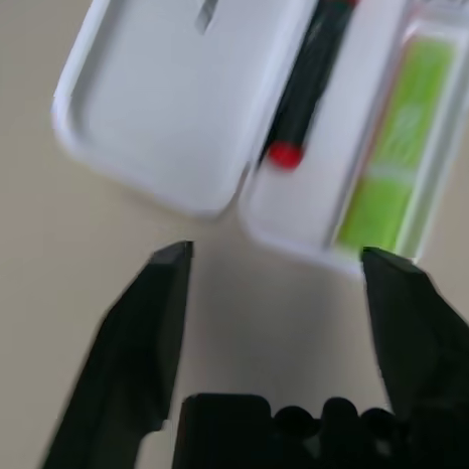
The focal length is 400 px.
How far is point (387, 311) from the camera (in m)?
0.103
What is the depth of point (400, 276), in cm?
9.8
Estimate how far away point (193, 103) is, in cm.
16.9
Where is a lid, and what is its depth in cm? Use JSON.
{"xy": [171, 86], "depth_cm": 15.9}
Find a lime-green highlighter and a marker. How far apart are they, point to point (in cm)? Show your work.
Lime-green highlighter: at (376, 210), depth ≈ 17.9 cm
Marker: at (323, 39), depth ≈ 19.5 cm
Gap in the image plane ≈ 8.8 cm
Depth gap = 19.5 - 17.9 = 1.6 cm
Total distance = √(gap in the image plane² + depth gap²) = √(8.8² + 1.6²) = 8.9 cm
